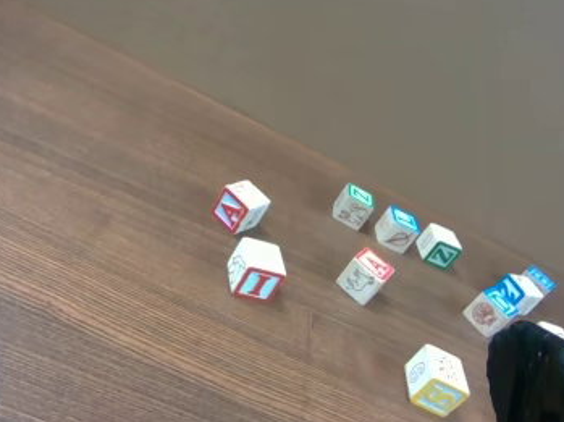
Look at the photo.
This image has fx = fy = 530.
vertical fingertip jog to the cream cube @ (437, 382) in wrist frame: Down 20.9cm
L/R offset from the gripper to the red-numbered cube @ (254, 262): Right 0.3cm
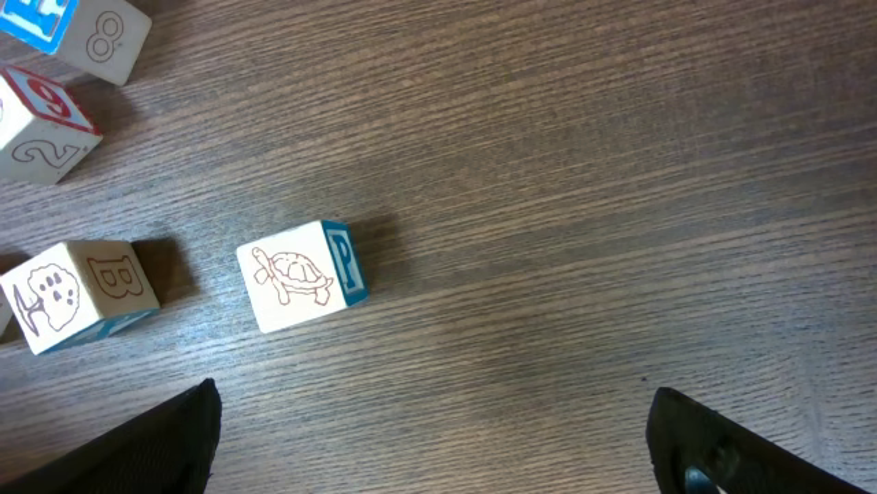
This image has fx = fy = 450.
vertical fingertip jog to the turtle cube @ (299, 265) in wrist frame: Up 0.6cm
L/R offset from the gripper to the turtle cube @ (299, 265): Left 4.3cm
